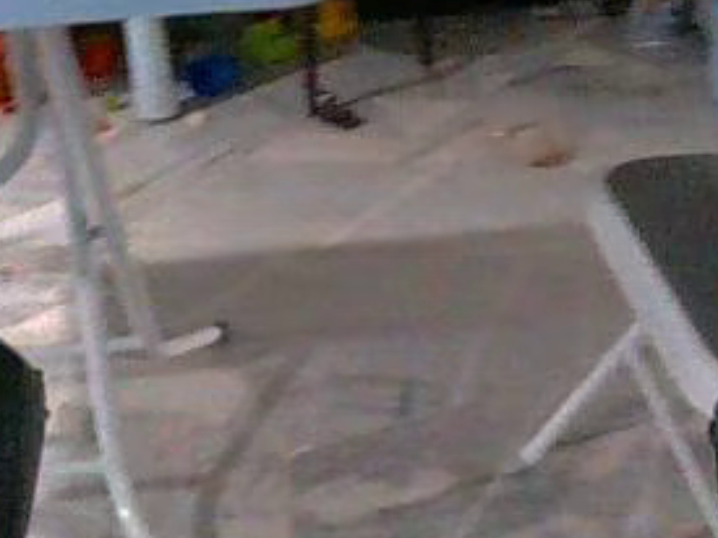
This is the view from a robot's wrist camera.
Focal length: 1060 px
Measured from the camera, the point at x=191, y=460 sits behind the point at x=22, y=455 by 1.15 m.
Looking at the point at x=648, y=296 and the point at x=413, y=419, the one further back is the point at x=413, y=419.
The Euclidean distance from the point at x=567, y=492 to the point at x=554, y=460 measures 0.05 m.
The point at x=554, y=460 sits 1.23 m from the camera.
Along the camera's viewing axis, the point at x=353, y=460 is 1.24 m out.
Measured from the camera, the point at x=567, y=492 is 1.19 m away.
